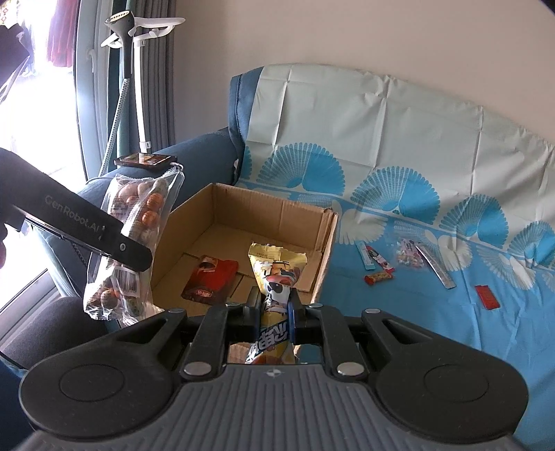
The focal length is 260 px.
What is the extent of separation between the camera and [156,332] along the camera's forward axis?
0.252 feet

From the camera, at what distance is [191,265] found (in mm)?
484

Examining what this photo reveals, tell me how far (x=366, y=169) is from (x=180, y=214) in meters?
0.536

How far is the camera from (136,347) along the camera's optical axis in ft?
0.200

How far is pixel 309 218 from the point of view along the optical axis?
1.734 ft

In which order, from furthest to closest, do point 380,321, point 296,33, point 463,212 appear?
point 296,33
point 463,212
point 380,321

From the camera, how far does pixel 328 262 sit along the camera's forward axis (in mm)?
379

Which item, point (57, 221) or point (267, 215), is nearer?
point (57, 221)

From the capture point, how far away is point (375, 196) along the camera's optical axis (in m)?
0.716

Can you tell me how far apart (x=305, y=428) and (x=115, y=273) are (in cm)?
18.1

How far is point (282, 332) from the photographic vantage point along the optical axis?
0.360ft

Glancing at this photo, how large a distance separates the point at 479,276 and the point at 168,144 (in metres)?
1.323

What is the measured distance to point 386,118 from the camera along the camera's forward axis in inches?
25.83

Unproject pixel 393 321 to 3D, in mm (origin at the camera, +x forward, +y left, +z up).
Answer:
(80, -41, -31)

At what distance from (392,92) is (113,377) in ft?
2.702

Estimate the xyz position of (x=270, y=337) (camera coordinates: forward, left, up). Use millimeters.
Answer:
(108, 2, -46)

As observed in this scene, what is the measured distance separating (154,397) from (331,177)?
2.518 ft

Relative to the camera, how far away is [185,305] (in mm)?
403

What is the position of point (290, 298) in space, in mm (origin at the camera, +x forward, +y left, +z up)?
(122, -7, -32)

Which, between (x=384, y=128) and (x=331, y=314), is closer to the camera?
(x=331, y=314)

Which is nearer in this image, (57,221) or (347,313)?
(57,221)

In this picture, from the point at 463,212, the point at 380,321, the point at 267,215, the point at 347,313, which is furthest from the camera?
the point at 463,212

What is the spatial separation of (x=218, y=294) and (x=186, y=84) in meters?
0.994
